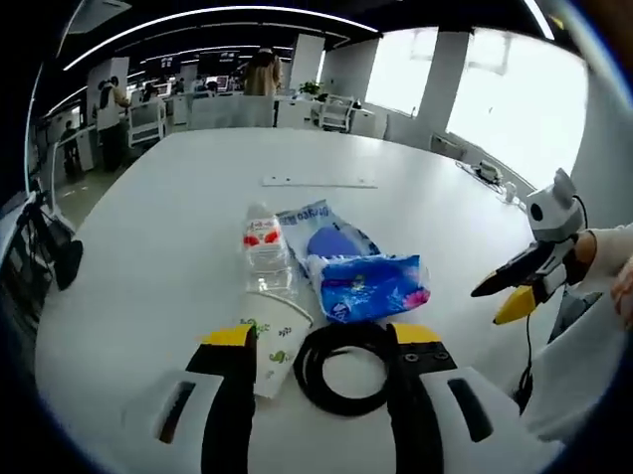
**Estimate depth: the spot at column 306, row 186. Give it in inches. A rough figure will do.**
Approximately 18 inches.

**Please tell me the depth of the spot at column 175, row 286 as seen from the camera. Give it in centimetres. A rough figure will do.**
I'd estimate 22 centimetres.

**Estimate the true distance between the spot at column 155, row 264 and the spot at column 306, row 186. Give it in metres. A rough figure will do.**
~0.34 metres

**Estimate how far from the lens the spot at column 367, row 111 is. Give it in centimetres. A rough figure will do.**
It's about 288 centimetres away.

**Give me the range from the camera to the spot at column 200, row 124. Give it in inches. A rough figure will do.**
32 inches, roughly.

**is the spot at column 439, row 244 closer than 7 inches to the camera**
No.

